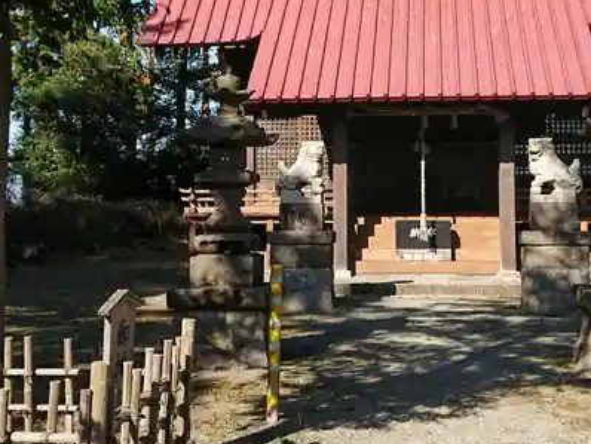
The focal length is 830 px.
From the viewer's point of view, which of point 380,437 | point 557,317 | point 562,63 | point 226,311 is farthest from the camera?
point 562,63

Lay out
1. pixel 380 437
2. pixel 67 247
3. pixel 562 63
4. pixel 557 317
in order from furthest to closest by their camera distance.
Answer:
pixel 67 247 → pixel 562 63 → pixel 557 317 → pixel 380 437

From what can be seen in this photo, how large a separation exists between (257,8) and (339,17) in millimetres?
1783

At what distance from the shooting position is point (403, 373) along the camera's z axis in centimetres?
843

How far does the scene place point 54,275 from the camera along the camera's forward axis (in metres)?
19.2

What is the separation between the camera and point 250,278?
8814mm

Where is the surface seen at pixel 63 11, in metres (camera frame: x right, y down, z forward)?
(-1.19, -1.08, 4.29)

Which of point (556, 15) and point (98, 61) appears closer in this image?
point (556, 15)

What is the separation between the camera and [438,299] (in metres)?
14.1

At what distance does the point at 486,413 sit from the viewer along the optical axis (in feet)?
22.6

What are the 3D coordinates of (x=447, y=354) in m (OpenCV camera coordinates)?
(1.71, 1.47, 9.34)

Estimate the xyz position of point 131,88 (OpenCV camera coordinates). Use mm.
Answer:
(-5217, -4274, 26691)

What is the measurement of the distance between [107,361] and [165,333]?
6.82 meters

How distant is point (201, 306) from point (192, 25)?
32.7 ft

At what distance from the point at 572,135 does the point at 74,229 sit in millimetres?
13746

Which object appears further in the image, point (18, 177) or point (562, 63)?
point (18, 177)

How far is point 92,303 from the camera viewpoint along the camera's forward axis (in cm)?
1414

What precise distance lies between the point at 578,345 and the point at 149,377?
5.52m

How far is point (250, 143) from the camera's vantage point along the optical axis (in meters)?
9.09

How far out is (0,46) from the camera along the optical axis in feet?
14.4

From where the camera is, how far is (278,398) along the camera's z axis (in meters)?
6.97

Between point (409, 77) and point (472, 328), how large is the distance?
6.13 m

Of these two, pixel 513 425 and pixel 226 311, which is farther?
pixel 226 311
